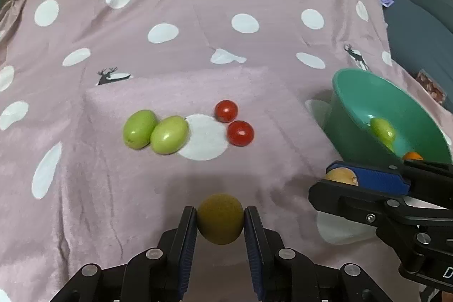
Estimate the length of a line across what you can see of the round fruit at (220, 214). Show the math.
Physical span ≈ 2.8 cm
Edge pixels: (220, 194), (220, 245)
Apparent span = 245 - 194 = 51 px
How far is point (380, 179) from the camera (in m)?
0.112
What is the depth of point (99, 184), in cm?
19.6
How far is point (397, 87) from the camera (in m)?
0.257
